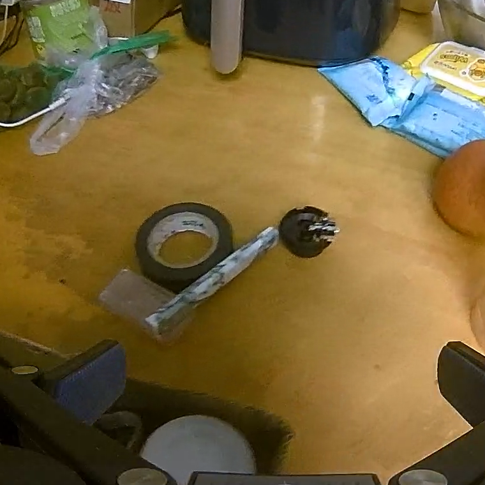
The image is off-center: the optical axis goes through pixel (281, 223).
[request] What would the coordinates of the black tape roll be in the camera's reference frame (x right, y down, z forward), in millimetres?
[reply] [-84, -8, 364]
